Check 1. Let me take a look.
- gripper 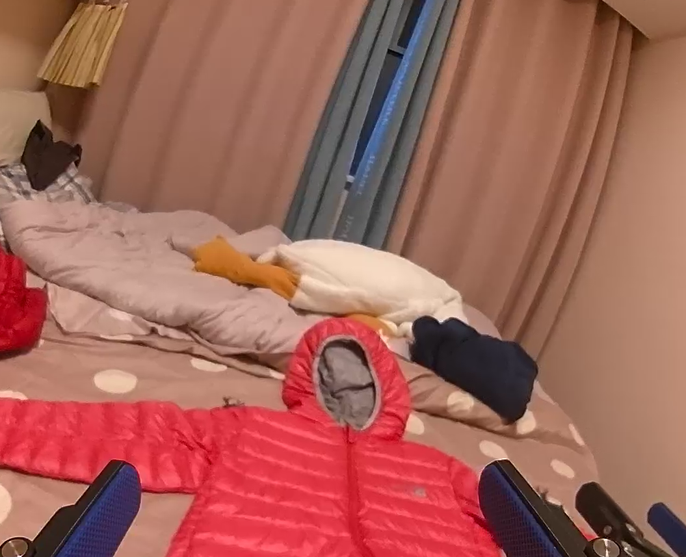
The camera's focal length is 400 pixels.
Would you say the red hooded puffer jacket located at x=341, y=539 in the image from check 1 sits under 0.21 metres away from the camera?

No.

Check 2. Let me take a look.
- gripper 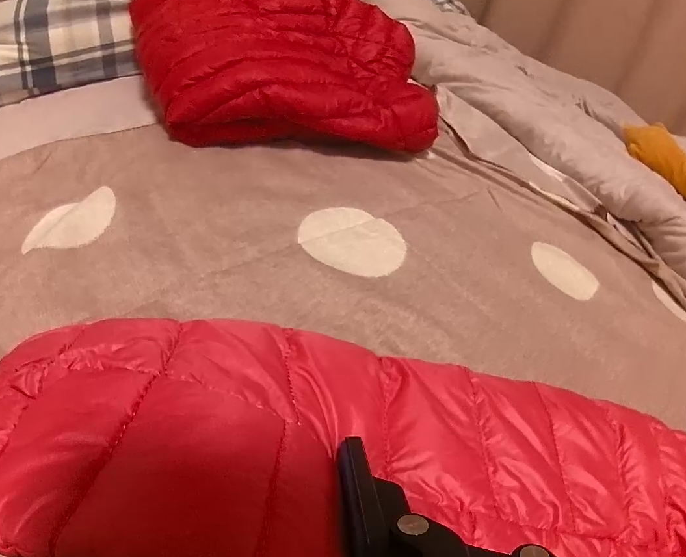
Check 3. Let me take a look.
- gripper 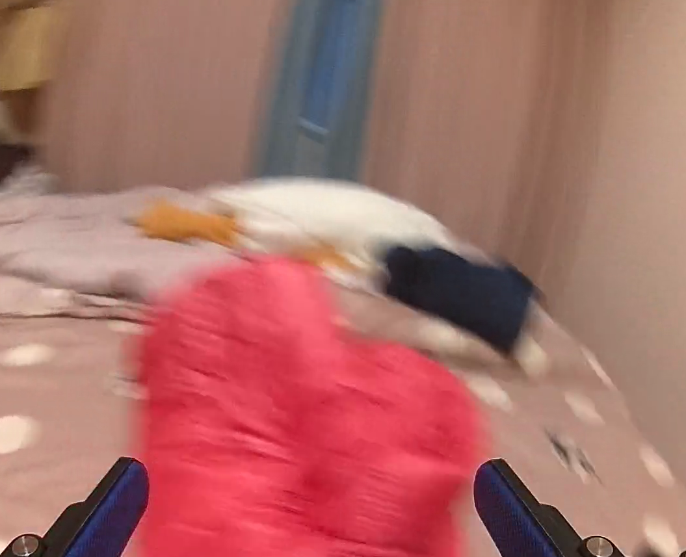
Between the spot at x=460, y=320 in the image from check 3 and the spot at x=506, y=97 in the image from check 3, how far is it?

About 1.10 metres.

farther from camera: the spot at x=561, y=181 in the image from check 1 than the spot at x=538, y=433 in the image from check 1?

Yes.

